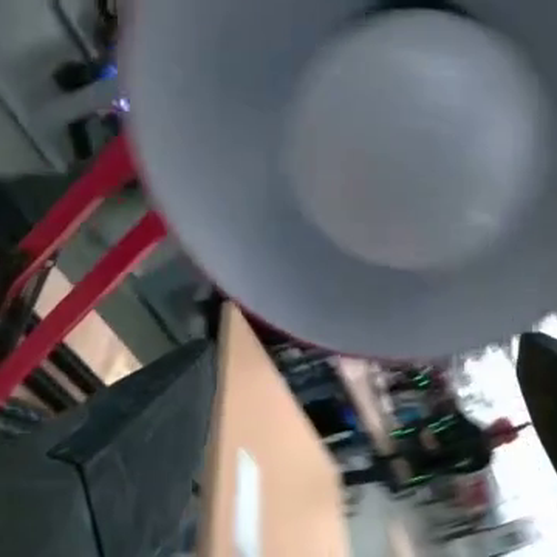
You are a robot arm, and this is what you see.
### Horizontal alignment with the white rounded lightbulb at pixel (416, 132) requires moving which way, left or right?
Right.

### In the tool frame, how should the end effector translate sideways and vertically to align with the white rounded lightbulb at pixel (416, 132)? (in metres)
Right: 0.02m, up: 0.05m.

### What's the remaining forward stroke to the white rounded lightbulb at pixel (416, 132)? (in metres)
0.04m.

